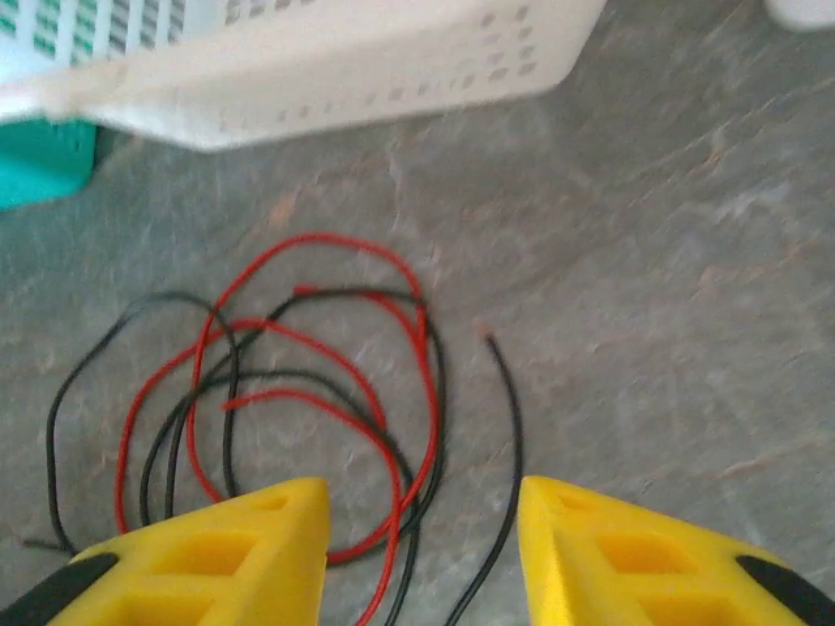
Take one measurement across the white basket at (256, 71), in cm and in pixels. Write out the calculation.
Physical size ≈ 19.0 cm
Edges: (30, 74), (565, 74)
Size in pixels = 565 − 30 = 535 px
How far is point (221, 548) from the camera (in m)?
0.072
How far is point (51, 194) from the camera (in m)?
0.285
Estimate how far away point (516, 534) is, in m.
0.196
